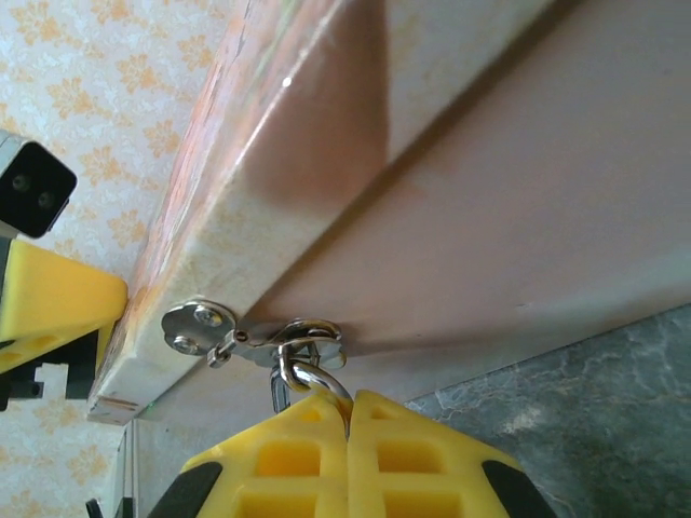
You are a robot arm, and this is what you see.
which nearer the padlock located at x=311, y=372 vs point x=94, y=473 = the padlock located at x=311, y=372
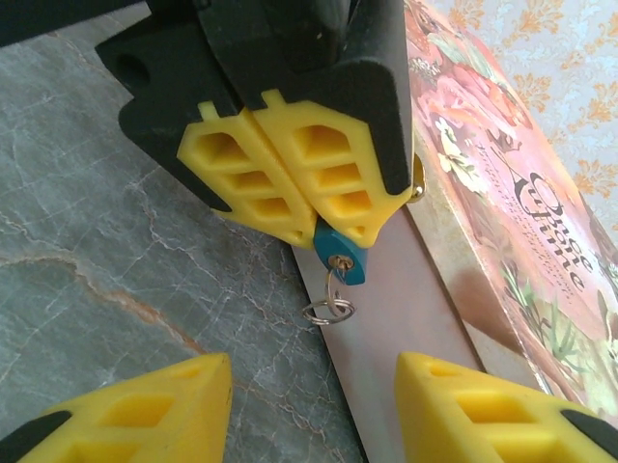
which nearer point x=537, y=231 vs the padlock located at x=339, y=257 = the padlock located at x=339, y=257
